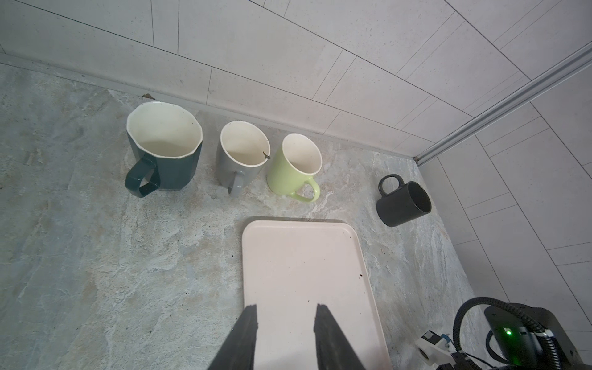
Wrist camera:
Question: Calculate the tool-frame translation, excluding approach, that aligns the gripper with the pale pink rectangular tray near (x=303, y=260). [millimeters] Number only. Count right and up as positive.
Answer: [37, -193]

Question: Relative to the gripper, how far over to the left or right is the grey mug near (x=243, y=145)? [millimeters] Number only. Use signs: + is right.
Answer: -70

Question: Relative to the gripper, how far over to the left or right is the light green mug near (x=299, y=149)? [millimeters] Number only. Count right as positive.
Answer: 31

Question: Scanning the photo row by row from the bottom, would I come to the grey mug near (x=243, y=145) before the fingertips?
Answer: no

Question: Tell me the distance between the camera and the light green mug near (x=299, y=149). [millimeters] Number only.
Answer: 404

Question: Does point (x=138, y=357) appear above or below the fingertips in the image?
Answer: below

